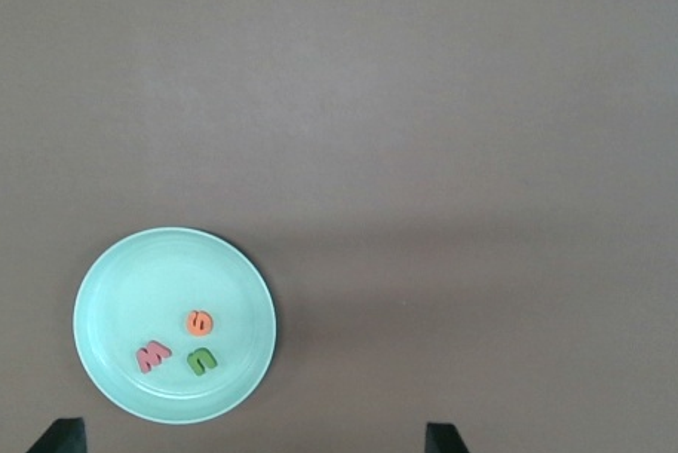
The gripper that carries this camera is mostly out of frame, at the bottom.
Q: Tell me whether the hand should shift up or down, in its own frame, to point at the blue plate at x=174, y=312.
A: Down
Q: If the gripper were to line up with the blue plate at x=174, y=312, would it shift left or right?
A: Left
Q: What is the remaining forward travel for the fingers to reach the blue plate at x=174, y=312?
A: ~16.2 in
